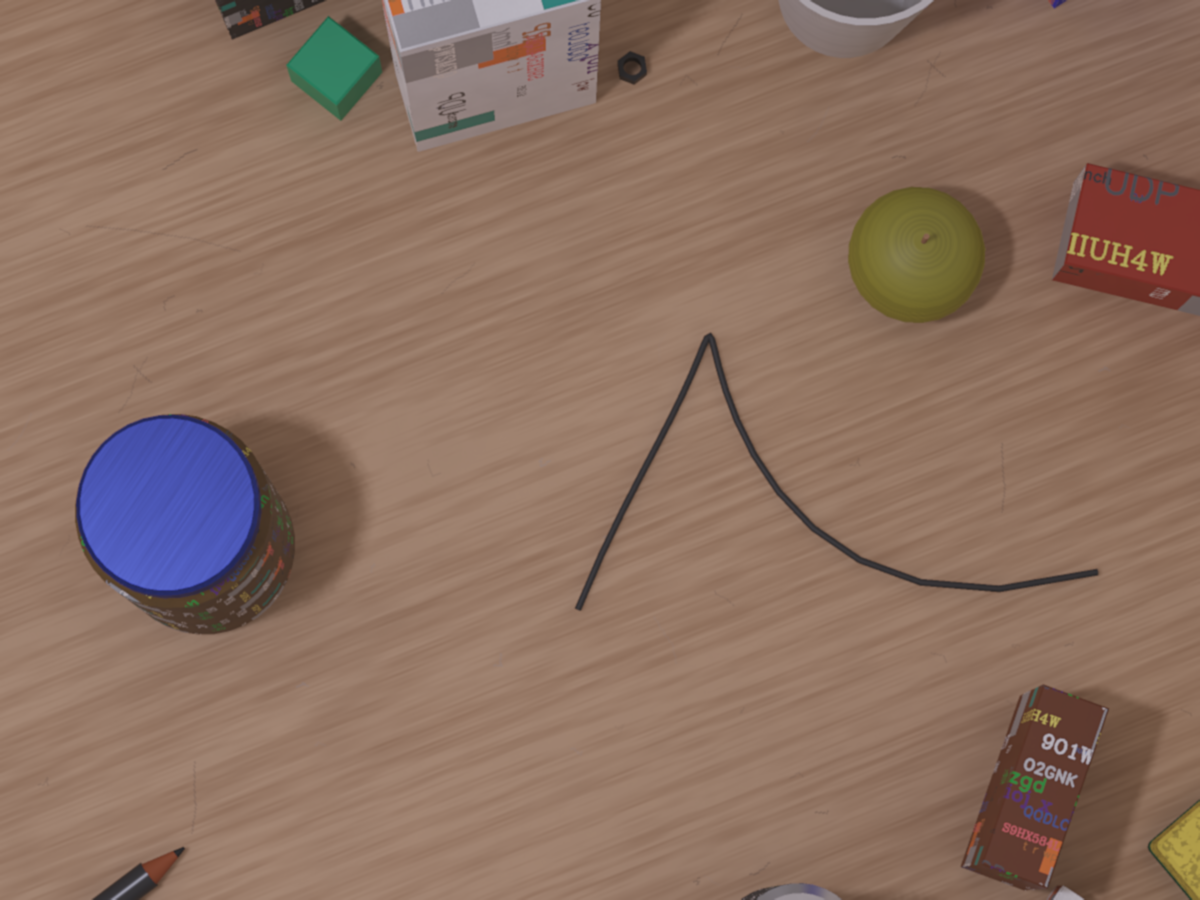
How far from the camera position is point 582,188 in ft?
4.75

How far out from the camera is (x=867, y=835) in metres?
1.40

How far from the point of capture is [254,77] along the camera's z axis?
145.2cm

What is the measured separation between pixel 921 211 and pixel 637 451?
0.558ft

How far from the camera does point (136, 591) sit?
1275 mm

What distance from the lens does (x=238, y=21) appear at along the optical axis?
1.43m

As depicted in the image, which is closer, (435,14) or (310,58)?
(435,14)

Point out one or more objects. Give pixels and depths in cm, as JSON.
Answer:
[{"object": "jar", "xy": [185, 524], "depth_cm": 127.1}, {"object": "nut", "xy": [636, 59], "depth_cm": 145.1}]

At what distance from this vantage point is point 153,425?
127.7 cm

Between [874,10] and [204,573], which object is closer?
[204,573]

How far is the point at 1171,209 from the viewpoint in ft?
4.62

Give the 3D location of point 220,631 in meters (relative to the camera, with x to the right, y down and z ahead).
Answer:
(-0.171, 0.082, 1.401)

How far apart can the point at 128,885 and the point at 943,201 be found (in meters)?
0.47

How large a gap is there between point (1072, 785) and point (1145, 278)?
0.23 m

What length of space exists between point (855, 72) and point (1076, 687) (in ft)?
1.00

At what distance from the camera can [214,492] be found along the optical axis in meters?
1.27

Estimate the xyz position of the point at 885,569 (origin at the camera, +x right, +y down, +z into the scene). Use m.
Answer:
(0.130, 0.055, 1.418)

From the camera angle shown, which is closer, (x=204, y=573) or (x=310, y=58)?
(x=204, y=573)
